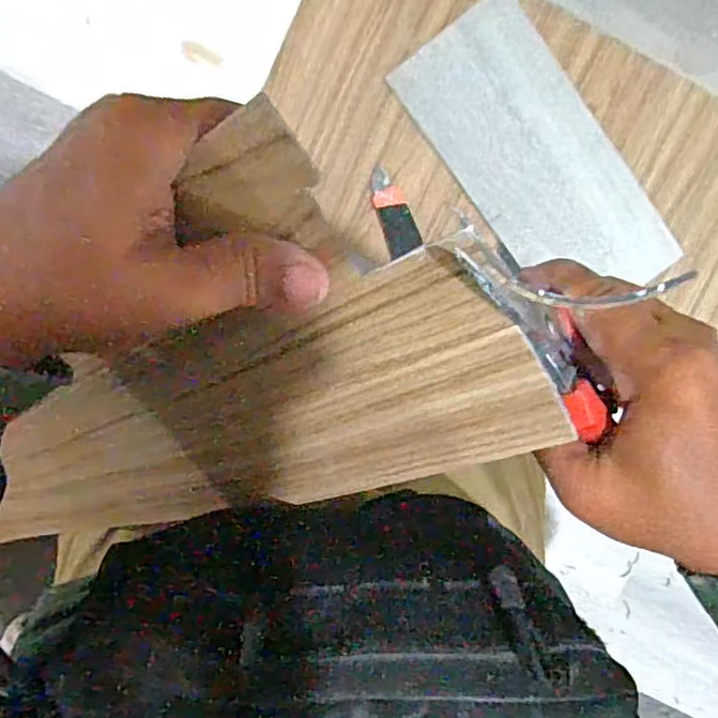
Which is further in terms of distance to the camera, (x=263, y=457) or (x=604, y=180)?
(x=604, y=180)

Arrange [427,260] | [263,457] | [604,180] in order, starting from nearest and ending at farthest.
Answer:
[427,260]
[263,457]
[604,180]

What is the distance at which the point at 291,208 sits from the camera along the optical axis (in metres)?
0.223

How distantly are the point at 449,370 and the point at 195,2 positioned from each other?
2.070 ft

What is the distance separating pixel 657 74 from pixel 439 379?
0.589m

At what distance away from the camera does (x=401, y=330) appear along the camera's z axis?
0.770 ft

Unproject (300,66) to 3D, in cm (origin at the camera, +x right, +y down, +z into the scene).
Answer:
(-5.7, -29.1, 70.0)

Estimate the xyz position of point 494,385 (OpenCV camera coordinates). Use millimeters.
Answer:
(50, 10, 233)

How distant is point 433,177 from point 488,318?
0.511m

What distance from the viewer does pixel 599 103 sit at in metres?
0.689

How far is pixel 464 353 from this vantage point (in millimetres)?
229

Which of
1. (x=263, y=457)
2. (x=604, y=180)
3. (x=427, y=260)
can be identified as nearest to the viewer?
(x=427, y=260)

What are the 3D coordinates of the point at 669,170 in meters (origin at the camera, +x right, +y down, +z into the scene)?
(0.325, -0.193, 0.686)

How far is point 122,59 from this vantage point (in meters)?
0.726

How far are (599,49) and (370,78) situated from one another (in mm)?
232

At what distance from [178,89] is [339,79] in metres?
0.169

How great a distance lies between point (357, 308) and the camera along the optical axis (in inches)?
9.32

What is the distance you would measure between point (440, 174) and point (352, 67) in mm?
136

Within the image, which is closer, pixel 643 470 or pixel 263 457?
pixel 643 470

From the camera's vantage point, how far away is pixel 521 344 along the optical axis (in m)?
0.219

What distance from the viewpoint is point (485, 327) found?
22.1cm

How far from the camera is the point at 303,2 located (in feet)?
2.287
